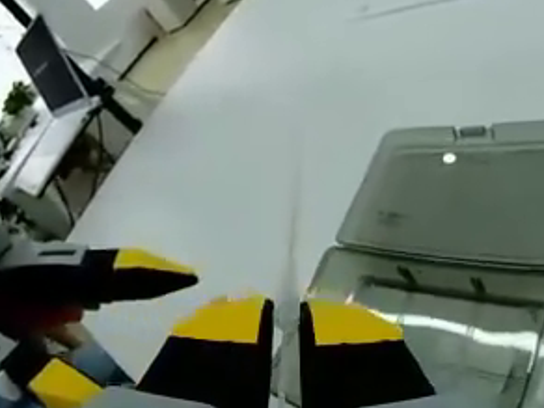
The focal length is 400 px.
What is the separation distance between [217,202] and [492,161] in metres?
0.324

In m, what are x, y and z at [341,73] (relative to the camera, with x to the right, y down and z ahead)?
(0.090, -0.165, 0.478)

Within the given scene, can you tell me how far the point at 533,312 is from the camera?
0.202 metres

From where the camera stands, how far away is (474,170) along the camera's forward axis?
26.3cm

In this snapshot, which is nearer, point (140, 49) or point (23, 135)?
point (23, 135)

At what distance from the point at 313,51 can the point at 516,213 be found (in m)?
0.420

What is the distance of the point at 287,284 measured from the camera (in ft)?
1.136

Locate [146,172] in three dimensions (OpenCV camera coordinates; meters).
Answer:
(-0.221, -0.050, 0.669)

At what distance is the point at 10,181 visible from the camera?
1.766 m

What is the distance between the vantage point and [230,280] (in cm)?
39.3

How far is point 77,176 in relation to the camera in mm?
2593

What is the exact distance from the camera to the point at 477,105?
0.317 metres

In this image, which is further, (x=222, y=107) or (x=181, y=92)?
(x=181, y=92)

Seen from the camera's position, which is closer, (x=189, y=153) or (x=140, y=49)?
(x=189, y=153)

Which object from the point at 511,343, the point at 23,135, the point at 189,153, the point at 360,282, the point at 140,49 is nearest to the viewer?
the point at 511,343

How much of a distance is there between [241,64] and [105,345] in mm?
530

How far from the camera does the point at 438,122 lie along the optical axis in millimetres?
337

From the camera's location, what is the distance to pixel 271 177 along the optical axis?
446 millimetres

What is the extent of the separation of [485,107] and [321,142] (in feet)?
0.595

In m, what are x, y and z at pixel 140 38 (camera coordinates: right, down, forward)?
(-1.779, -2.131, 4.687)

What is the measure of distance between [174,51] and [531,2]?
4.242 m

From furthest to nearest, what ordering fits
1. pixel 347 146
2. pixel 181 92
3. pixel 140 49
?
1. pixel 140 49
2. pixel 181 92
3. pixel 347 146

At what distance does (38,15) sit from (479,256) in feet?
3.002
